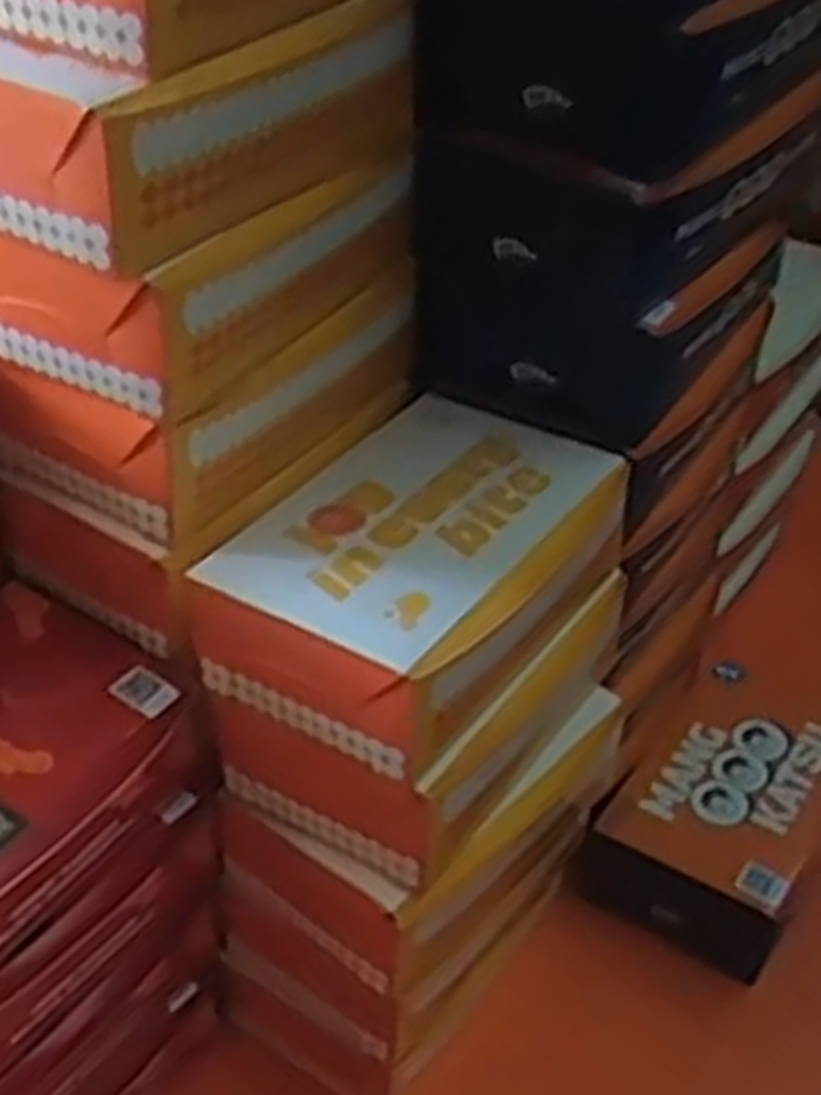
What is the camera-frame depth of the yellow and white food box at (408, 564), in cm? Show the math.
Edges: (536, 428), (269, 717)
Actual size across the line of sight ≈ 16.9 cm
Size in the image = √((536 - 269)² + (717 - 428)²) = 393 px
Focal length ≈ 1380 px
Depth = focal length · actual size / size in the image = 1380 · 16.9 / 393 = 59.3 cm
